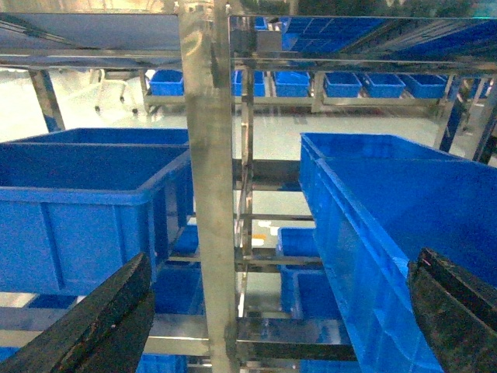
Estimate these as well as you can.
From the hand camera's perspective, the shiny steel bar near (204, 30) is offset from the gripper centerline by two inches up.
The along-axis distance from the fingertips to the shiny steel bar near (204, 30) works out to seven inches.
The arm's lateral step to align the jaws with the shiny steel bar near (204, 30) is two inches to the left.
